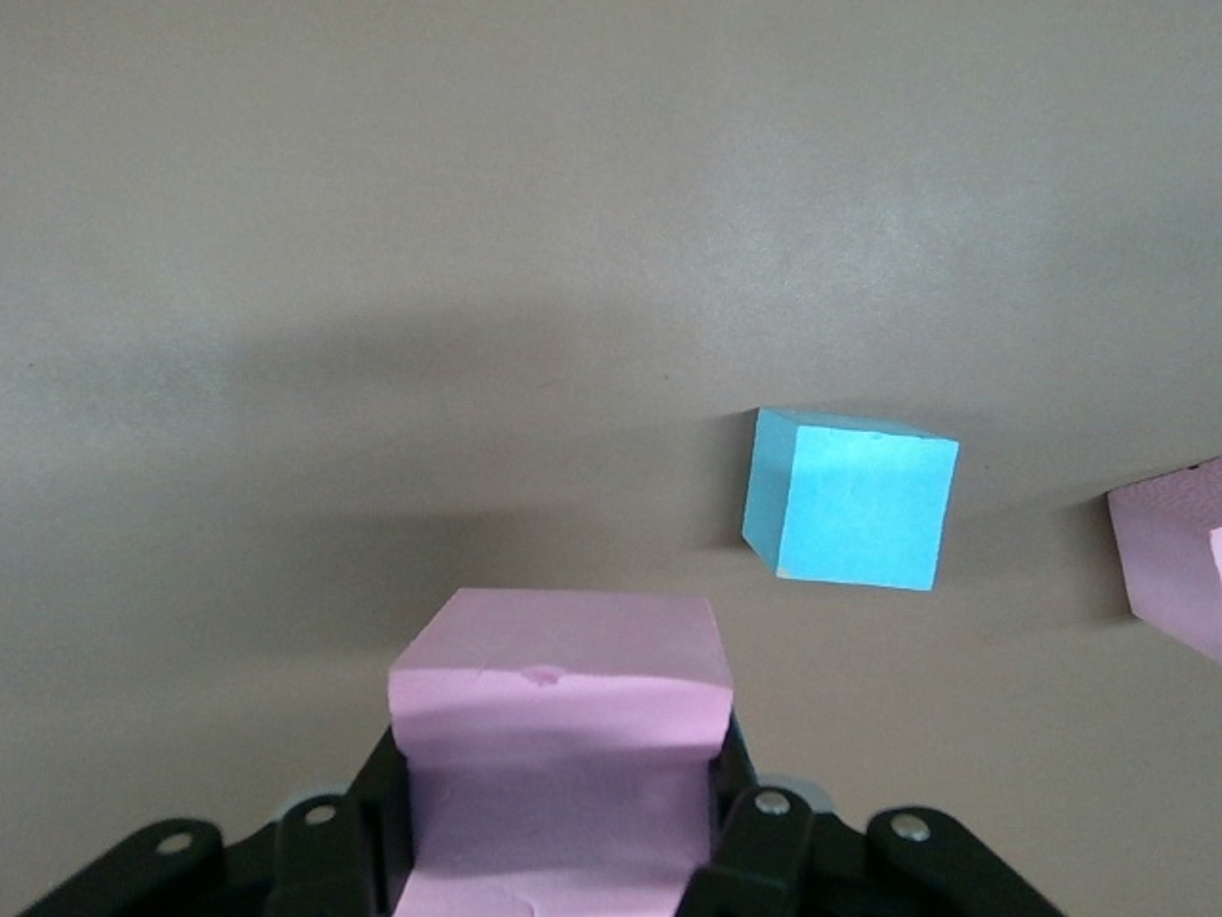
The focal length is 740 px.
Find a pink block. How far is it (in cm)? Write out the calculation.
Pixel: (562, 717)
Opposite edges: (405, 753), (715, 753)
Span in the image = 715 - 405 = 310 px
Real span ≈ 5.6 cm
Depth = focal length * real span / span in the image = 740 * 5.6 / 310 = 13.4 cm
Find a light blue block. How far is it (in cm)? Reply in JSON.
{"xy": [846, 491], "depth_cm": 27.3}
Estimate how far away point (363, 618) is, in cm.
33.8
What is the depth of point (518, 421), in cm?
32.4
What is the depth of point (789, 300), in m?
0.318
